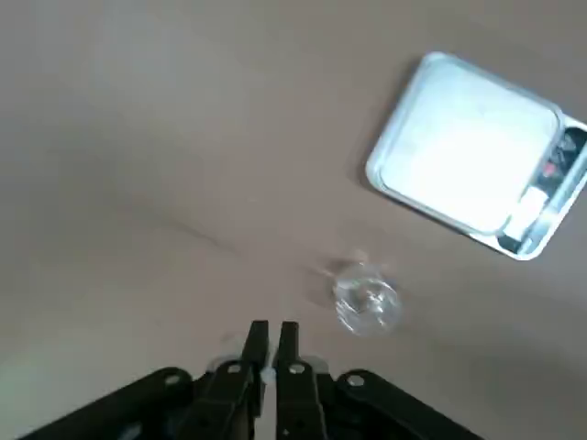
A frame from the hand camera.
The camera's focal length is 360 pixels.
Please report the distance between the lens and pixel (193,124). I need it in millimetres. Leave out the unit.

396

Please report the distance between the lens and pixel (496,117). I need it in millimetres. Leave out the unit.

340

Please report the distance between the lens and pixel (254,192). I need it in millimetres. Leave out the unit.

402

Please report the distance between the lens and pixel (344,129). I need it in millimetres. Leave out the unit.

385

